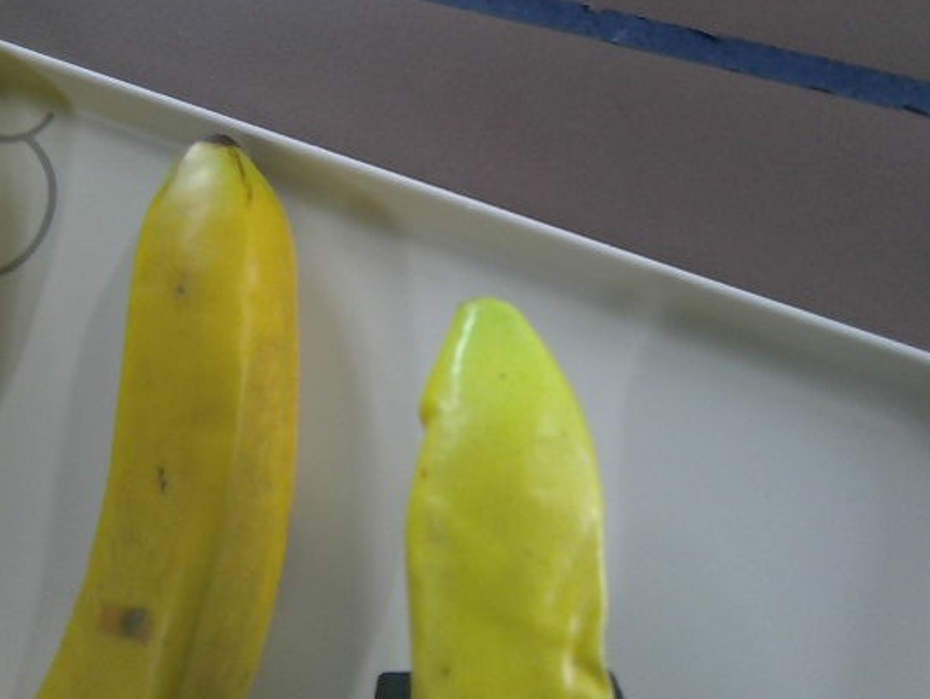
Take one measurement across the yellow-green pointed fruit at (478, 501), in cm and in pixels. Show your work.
Actual size ≈ 3.1 cm
Edge pixels: (410, 504), (600, 496)
Size in pixels = √((600 - 410)² + (504 - 496)²) = 190 px
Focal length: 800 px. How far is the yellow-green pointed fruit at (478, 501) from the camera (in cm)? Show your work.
Distance from the camera = focal length × actual size / size in pixels = 800 × 3.1 / 190 = 13.1 cm
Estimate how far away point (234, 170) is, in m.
0.182
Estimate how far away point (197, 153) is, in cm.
18.6
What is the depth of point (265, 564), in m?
0.164
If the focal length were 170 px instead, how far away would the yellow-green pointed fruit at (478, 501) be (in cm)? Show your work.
Distance from the camera = focal length × actual size / size in pixels = 170 × 3.1 / 190 = 2.8 cm
